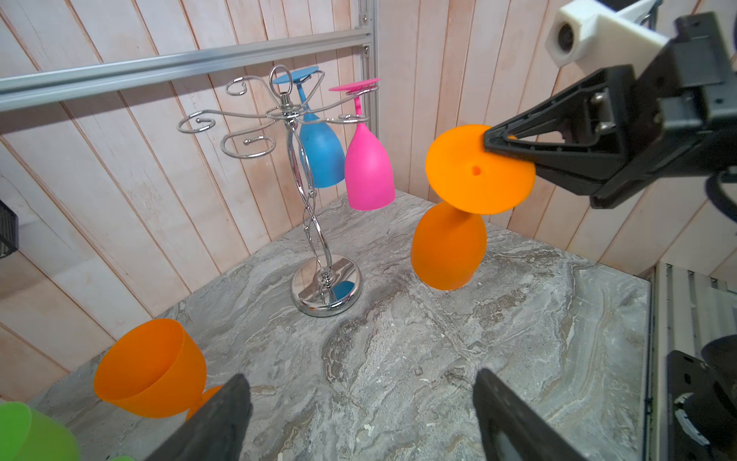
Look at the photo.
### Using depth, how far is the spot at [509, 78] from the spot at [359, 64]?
About 389 millimetres.

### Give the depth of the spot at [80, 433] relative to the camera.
About 371 millimetres.

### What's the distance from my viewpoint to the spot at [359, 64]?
About 723 millimetres.

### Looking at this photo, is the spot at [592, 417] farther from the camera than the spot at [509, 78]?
No.

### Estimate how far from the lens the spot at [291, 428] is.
About 356 millimetres.

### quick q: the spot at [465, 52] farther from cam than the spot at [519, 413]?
Yes.

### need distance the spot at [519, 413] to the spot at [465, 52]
About 702 millimetres.

